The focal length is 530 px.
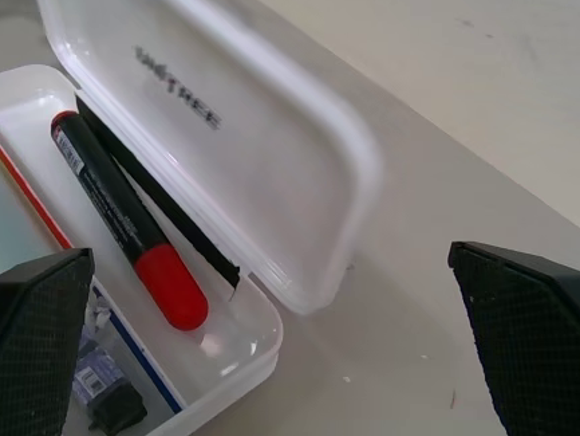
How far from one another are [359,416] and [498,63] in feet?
0.981

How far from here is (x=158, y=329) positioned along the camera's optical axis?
19.2 cm

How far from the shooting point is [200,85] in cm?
20.5

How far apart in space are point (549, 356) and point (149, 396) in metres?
0.139

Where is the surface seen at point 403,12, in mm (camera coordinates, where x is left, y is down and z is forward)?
(-88, -161, 427)

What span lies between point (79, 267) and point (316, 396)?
0.123 meters

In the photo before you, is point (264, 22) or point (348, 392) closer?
point (348, 392)

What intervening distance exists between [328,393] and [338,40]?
273 mm

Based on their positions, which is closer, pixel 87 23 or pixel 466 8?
pixel 87 23

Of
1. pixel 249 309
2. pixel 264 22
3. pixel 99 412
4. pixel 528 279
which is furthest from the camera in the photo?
pixel 264 22

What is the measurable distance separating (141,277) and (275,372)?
6.2 cm

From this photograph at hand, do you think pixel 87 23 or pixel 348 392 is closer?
pixel 348 392

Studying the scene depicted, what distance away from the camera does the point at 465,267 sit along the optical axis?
0.338ft

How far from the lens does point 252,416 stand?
0.181m

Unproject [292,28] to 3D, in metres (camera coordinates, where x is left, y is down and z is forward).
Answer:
(-0.001, -0.138, 0.389)

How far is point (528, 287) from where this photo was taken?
0.082 meters

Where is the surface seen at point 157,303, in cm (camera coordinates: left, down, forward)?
(5.0, 3.3, 19.6)

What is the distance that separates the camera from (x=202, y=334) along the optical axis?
19.6 cm

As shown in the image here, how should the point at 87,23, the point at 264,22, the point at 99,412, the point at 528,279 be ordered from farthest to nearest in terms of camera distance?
the point at 264,22, the point at 87,23, the point at 99,412, the point at 528,279

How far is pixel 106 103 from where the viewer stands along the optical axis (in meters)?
0.250

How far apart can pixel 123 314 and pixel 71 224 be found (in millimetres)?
53

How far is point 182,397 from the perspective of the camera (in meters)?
0.175

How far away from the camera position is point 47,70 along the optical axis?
10.33 inches
